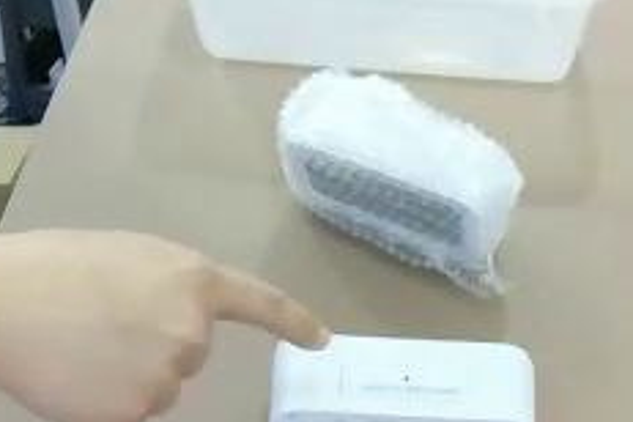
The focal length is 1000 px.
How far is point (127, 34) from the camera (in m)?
0.805
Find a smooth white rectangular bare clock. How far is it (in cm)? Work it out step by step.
Location: (401, 409)
Opposite edges: (269, 402), (532, 416)
Size in pixels = sqrt((532 - 269)**2 + (416 - 402)**2) = 263 px
Real size ~ 13.1 cm
Depth = focal length * real size / size in pixels = 1000 * 13.1 / 263 = 49.8 cm
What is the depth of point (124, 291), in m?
0.394
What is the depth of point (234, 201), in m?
0.674
